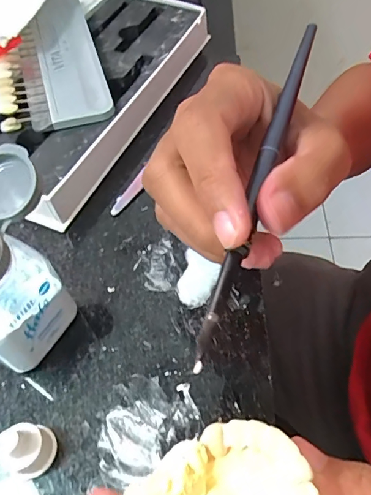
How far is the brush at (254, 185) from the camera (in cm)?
16.4
